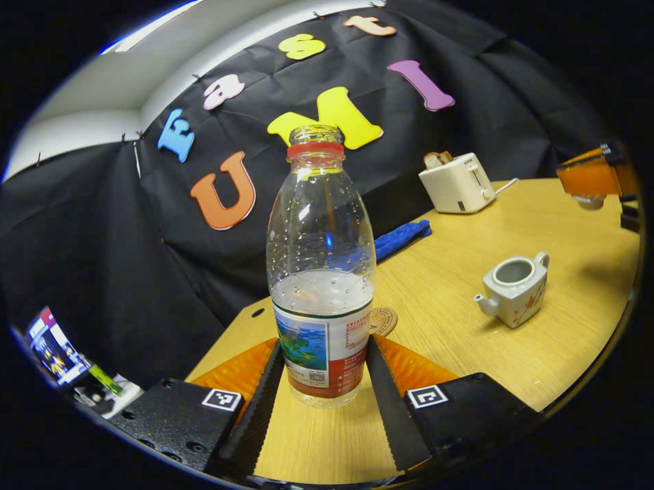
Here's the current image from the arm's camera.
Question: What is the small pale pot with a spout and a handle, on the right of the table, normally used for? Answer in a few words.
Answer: Brewing and pouring tea

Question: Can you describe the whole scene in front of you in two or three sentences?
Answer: A gripper with two black and orange fingers holds a clear plastic bottle, partly filled with liquid, above a light wooden table. A small teapot without a lid, a cream toaster holding bread and a blue cloth are on the table. Behind it hangs a black curtain decorated with large colourful letters, and another orange gripper shows at the right edge.

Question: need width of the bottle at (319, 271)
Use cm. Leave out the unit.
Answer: 5.8

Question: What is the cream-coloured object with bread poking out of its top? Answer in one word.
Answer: Toaster

